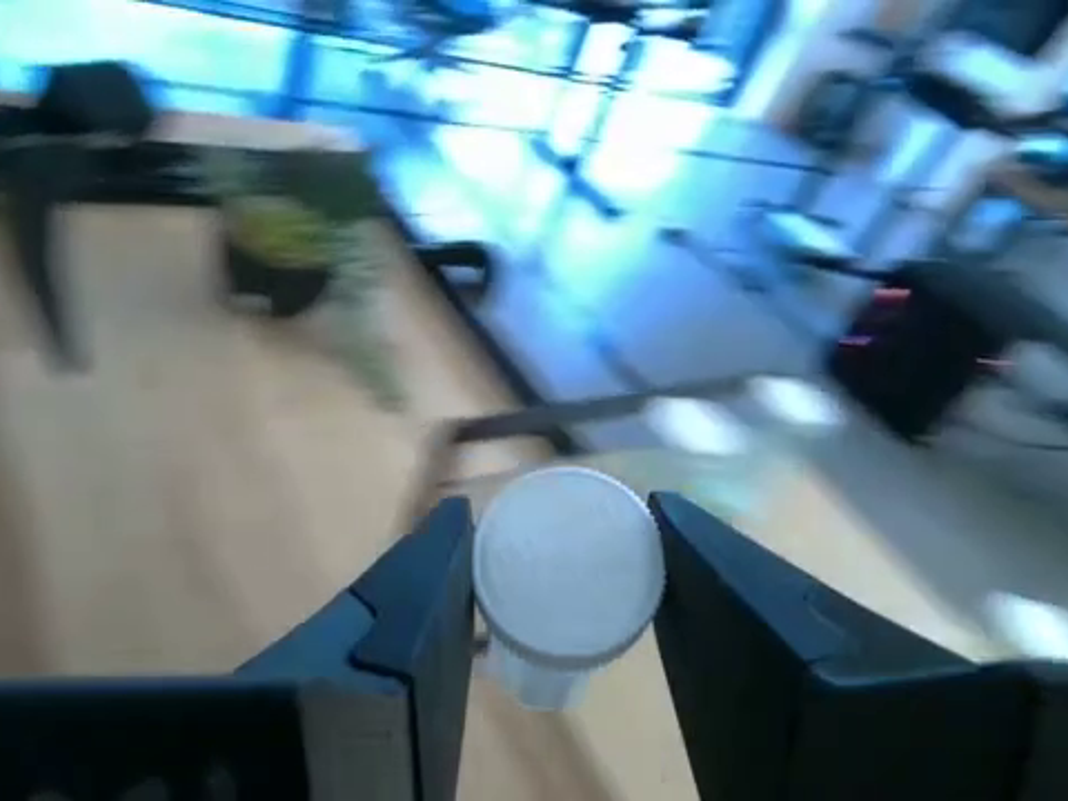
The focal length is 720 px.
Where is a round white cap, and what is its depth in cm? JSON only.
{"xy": [568, 568], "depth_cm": 9.6}
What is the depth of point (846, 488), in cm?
224.6
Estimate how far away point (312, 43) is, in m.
3.391
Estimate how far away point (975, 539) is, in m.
2.271
